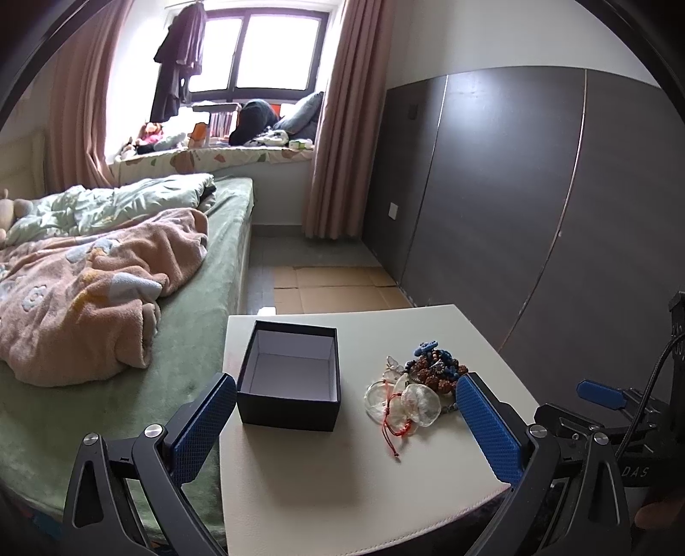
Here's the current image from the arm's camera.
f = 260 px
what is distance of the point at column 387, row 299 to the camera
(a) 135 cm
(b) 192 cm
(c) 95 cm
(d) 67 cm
(a)
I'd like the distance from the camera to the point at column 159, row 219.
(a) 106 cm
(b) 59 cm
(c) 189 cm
(b)
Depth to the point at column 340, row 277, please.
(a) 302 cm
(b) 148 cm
(b)
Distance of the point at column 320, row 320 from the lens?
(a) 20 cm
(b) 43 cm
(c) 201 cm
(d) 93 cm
(b)
